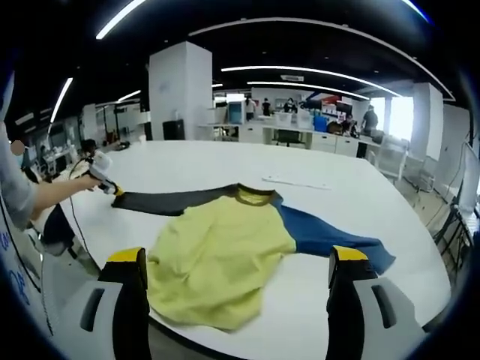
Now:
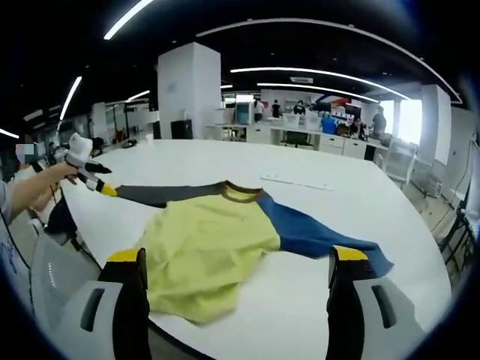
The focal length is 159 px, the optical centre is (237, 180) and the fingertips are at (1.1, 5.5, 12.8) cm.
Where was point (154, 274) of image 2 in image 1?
[173, 284]
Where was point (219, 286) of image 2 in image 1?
[244, 292]
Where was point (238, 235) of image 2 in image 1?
[255, 239]
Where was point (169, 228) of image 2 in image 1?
[186, 236]
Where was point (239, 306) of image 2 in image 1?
[263, 311]
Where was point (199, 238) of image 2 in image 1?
[217, 245]
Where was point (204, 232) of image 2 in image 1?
[221, 238]
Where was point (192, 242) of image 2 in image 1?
[210, 249]
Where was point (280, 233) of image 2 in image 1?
[292, 235]
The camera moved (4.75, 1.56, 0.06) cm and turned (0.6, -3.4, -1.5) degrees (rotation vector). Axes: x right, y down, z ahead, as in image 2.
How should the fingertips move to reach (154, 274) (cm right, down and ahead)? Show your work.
Match in image 1: (173, 284)
Lens distortion: too large to triangulate
Depth ≈ 22.4 cm
Right of the camera ≈ -15.1 cm
Down from the camera ≈ 17.1 cm
From the fingertips = (right, down, depth) - fingertips = (-15.1, 17.1, 22.4) - (1.1, 5.5, 12.8) = (-16.2, 11.6, 9.6) cm
Between the fingers? no
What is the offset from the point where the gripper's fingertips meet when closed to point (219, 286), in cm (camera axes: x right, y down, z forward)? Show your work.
Match in image 1: (244, 292)
Lens distortion: too large to triangulate
Depth ≈ 19.9 cm
Right of the camera ≈ -2.6 cm
Down from the camera ≈ 15.9 cm
From the fingertips = (right, down, depth) - fingertips = (-2.6, 15.9, 19.9) - (1.1, 5.5, 12.8) = (-3.7, 10.4, 7.1) cm
Between the fingers? no
